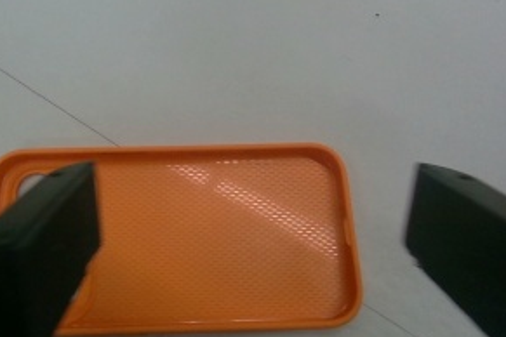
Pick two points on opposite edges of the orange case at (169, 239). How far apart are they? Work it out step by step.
True size: about 7.6 cm
Edges: (167, 149), (172, 331)
Size in the image = sqrt((172 - 167)^2 + (331 - 149)^2) = 182 px
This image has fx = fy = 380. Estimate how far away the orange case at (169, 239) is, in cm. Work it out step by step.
Distance = focal length * true size / size in the image = 380 * 7.6 / 182 = 15.9 cm
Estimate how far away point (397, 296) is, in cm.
15.3
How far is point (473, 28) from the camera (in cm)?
19.3
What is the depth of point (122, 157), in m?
0.17
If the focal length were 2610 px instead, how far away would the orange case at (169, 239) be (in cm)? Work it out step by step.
Distance = focal length * true size / size in the image = 2610 * 7.6 / 182 = 109.0 cm
